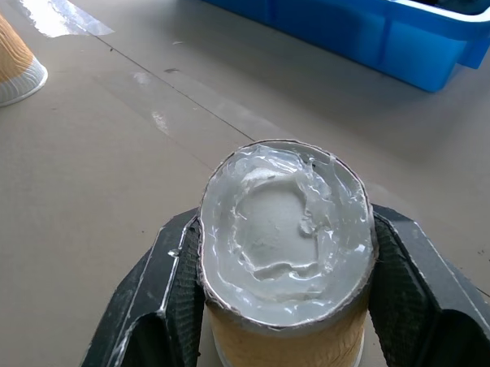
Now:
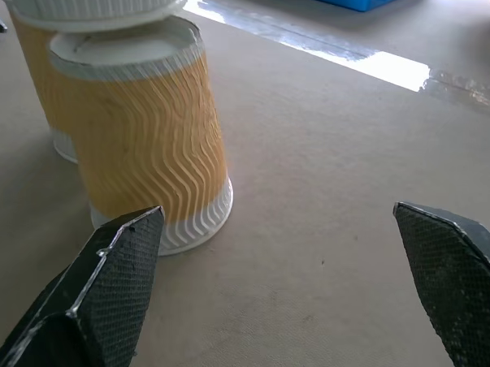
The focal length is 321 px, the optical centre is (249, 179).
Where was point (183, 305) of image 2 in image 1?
out of view
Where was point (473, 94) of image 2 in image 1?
out of view
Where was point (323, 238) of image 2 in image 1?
out of view
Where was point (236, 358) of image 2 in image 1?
out of view
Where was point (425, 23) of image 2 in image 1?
out of view
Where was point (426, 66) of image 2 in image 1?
out of view
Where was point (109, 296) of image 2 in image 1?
on the gripper
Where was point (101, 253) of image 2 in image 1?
on the gripper
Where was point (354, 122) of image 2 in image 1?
out of view
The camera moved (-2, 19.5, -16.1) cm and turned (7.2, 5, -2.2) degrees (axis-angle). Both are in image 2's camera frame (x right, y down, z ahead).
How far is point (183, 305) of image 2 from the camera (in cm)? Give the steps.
Same point in image 1: out of view, so can't triangulate
Estimated depth: about 13.1 cm
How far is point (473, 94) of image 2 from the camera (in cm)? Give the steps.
Same point in image 1: out of view, so can't triangulate
Estimated depth: about 26.6 cm
